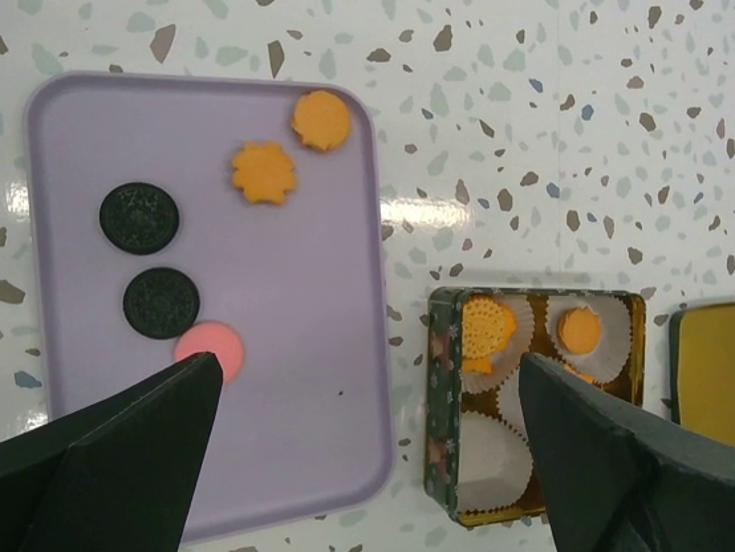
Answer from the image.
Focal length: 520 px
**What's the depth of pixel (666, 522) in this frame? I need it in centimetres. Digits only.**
6.8

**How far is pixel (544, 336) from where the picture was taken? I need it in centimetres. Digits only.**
42.3

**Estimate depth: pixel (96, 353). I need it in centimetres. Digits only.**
33.6

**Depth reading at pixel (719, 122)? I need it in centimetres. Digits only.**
50.0

